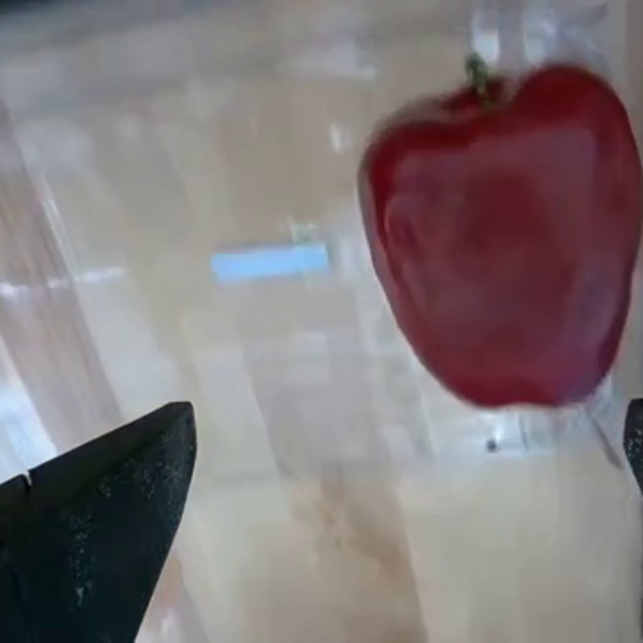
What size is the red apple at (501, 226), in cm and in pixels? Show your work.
Physical size ≈ 7.9 cm
Opposite edges: (501, 77), (501, 408)
Apparent size = 408 - 77 = 331 px
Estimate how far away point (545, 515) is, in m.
0.23
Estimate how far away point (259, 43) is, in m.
0.16
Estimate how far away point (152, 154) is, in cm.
17.9
